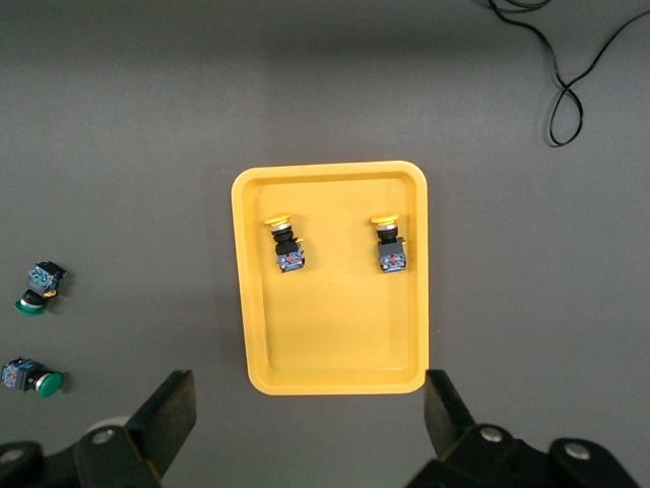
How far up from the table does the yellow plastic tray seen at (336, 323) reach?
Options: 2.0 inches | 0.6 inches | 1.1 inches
1.1 inches
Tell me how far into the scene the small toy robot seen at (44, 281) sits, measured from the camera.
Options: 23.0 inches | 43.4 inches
23.0 inches
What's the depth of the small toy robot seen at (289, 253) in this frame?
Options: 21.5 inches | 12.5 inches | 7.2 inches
21.5 inches
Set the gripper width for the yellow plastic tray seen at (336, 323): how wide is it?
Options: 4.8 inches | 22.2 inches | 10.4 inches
10.4 inches
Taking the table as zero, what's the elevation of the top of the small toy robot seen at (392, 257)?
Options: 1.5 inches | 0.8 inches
1.5 inches
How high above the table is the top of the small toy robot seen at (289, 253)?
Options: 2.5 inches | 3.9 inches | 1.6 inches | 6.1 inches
1.6 inches
